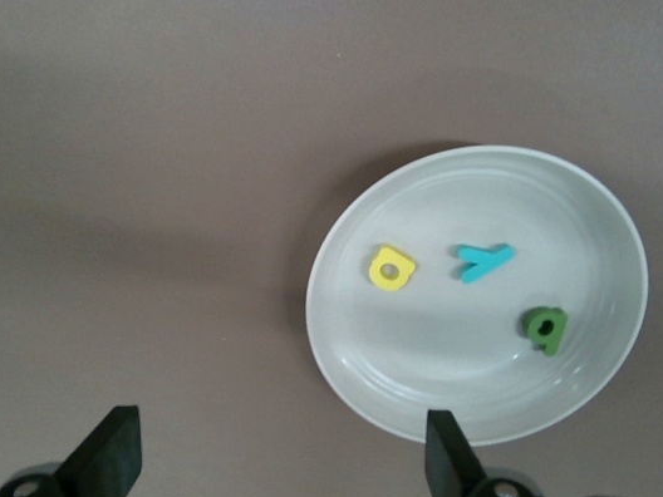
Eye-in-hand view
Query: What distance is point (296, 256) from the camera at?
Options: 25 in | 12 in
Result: 12 in
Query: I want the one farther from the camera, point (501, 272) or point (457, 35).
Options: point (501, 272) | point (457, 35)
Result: point (501, 272)
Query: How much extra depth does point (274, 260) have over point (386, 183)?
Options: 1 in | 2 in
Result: 2 in
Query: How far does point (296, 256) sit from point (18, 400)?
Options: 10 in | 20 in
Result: 10 in
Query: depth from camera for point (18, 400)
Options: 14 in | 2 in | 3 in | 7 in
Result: 14 in
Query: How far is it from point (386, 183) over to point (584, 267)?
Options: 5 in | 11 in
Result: 5 in
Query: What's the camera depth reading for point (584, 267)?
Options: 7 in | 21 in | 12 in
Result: 12 in
